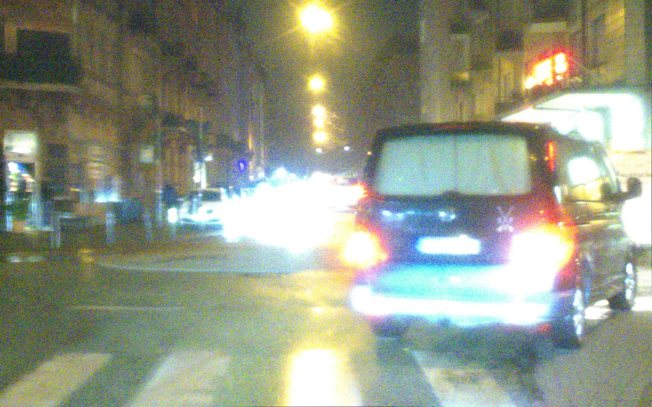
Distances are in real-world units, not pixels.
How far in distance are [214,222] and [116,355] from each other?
28013 mm

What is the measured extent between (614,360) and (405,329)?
172 cm

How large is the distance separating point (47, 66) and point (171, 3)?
26183mm

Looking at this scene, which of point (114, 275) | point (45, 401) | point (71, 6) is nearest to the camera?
point (45, 401)

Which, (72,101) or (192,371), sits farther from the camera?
(72,101)

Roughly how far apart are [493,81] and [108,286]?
40.9 meters

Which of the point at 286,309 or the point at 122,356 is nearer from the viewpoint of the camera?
the point at 122,356

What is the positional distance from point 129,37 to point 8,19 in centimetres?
1261

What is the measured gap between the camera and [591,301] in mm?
9884

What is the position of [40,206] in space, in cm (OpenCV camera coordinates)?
(-894, 22, 3673)

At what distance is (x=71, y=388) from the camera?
829cm

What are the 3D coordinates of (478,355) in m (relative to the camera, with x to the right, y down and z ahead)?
(1.25, 1.26, 9.41)

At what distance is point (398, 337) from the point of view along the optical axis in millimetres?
9491

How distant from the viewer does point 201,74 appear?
6633 centimetres

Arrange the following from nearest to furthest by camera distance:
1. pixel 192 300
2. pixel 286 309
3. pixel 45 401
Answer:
pixel 45 401
pixel 286 309
pixel 192 300

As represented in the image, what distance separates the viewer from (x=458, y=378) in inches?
344

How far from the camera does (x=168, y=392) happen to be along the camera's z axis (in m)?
8.21

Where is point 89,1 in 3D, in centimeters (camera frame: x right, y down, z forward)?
(-785, -660, 3904)

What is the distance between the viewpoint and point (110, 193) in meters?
44.6

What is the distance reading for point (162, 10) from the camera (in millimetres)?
57294

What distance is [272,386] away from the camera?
8329 mm

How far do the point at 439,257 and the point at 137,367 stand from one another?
2.59 meters
